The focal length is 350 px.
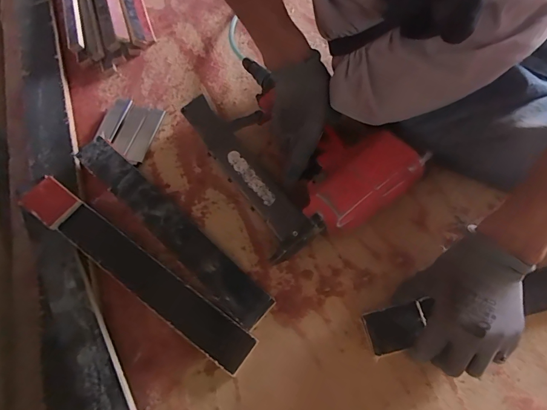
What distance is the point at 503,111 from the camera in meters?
0.387

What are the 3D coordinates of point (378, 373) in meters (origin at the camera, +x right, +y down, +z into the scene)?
(0.120, 0.192, 0.388)

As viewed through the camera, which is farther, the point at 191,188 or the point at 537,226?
the point at 191,188

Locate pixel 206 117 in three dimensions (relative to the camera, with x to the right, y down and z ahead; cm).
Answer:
(-10.3, -13.6, 54.8)

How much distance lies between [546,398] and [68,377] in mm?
525

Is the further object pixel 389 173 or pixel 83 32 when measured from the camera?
pixel 83 32

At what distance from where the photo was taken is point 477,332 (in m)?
0.303

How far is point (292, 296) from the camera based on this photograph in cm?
43.9

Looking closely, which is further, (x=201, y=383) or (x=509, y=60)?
(x=201, y=383)

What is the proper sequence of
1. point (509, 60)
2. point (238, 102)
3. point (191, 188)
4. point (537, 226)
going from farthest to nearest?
point (238, 102), point (191, 188), point (509, 60), point (537, 226)

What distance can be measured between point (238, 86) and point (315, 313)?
0.403m

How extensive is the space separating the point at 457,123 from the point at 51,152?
601 millimetres

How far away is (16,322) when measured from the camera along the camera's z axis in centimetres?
47.7

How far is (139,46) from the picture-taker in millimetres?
658

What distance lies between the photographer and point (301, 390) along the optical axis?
0.389m

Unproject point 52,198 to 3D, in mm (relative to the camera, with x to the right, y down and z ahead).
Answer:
(-296, -9, 491)

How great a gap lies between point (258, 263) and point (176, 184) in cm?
18.3

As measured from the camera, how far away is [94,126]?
611mm

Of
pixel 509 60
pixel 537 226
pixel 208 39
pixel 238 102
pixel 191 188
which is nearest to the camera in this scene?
pixel 537 226

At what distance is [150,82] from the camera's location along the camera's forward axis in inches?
25.48

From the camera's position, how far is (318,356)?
15.85 inches

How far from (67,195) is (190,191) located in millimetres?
161

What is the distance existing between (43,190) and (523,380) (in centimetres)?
64.1
